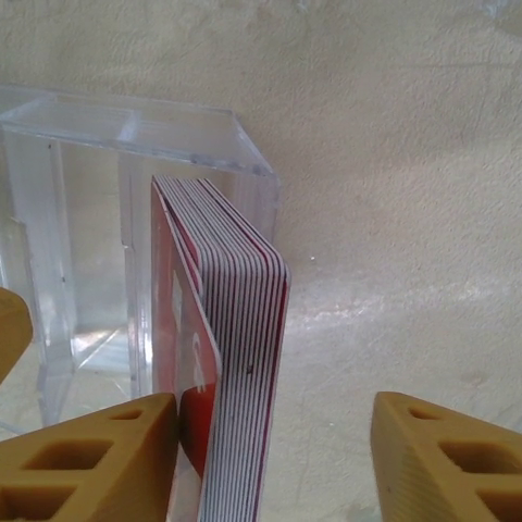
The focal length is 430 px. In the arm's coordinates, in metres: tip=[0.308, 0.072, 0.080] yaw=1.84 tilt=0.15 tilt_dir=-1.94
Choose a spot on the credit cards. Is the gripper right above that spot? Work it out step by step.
Credit cards: pixel (244, 359)
Spot straight below the gripper: (276, 412)
Offset right in the image: about -0.005 m
Offset up in the image: about 0.020 m
Image right, in the arm's axes = (cos(yaw), sin(yaw)) = (cos(1.84), sin(1.84)) = (-0.266, 0.964)
Image up, in the arm's axes = (-sin(yaw), cos(yaw)) = (-0.964, -0.266)
Move = offset right * image right + offset up * image up = -0.005 * (-0.266, 0.964) + 0.020 * (-0.964, -0.266) = (-0.018, -0.010) m
Goal = tip + move = (0.308, 0.072) + (-0.018, -0.010) = (0.290, 0.062) m
Length of the move = sqrt((-0.018)^2 + (-0.010)^2) = 0.021 m
Lined up (within 0.02 m)? 0.021 >= 0.02, so no
